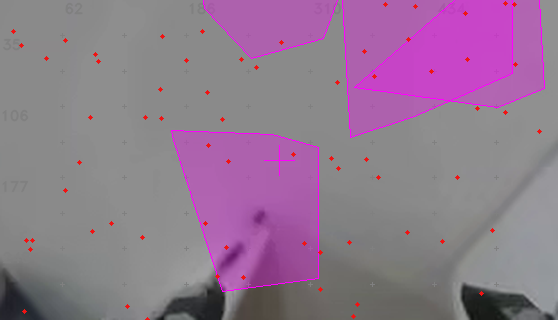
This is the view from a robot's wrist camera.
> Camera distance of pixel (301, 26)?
0.641 metres or so.
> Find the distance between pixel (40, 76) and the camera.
Close to 0.727 metres.
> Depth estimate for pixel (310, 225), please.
I'd estimate 0.715 metres.
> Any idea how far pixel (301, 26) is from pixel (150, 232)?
I get 0.329 metres.
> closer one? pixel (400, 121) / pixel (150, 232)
Looks like pixel (400, 121).
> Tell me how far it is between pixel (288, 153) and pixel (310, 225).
roughly 0.093 metres
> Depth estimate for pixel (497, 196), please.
0.655 metres.
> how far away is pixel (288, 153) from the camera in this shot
I'd estimate 0.692 metres.
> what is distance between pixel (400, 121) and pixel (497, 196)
Close to 0.140 metres.
